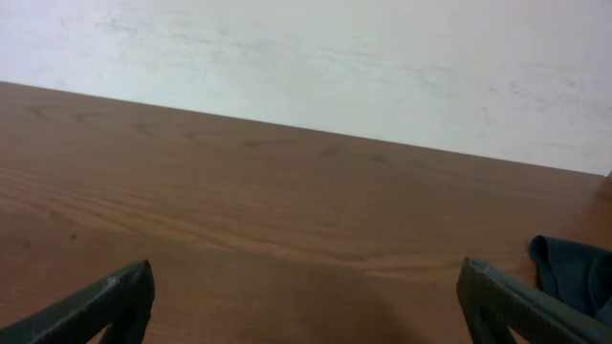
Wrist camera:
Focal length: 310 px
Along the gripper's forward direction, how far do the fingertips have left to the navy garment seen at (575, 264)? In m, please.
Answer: 0.192 m
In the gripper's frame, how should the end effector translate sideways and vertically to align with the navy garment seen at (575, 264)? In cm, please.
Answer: right 29.4 cm, down 16.0 cm
